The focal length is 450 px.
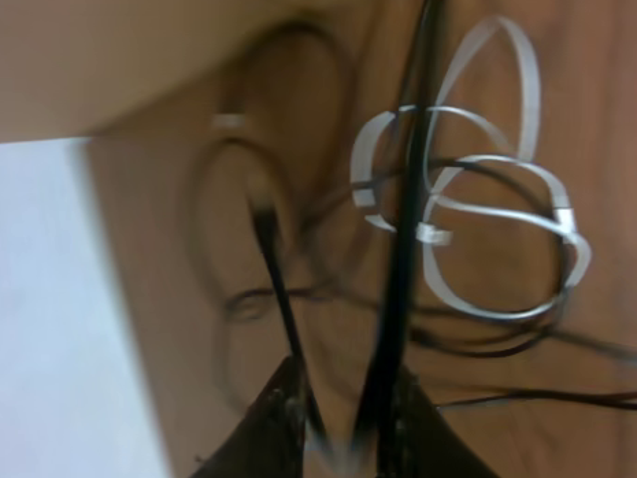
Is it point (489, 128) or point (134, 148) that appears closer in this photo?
point (489, 128)

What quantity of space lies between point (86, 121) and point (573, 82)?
48.6 cm

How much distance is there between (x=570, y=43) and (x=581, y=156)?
0.223 feet

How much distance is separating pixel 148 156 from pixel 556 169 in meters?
0.422

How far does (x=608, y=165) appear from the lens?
260 millimetres

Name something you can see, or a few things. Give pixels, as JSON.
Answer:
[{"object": "cables", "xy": [404, 196]}]

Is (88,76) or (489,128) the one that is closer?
(489,128)

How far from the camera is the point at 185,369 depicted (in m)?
0.561

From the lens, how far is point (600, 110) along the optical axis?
257 mm

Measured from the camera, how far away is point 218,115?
1.433 ft

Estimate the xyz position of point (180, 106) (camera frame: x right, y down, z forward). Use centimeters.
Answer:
(-14.4, -13.9, 46.5)

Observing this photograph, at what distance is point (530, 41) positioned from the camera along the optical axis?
0.270 meters

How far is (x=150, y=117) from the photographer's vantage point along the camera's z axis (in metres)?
0.496

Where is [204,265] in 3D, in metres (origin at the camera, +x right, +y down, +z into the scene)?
(-0.126, 0.029, 0.496)

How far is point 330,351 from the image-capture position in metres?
0.418

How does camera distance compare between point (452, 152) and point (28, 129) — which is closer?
point (452, 152)

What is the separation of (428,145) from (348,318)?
167 millimetres

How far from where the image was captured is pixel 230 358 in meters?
0.505
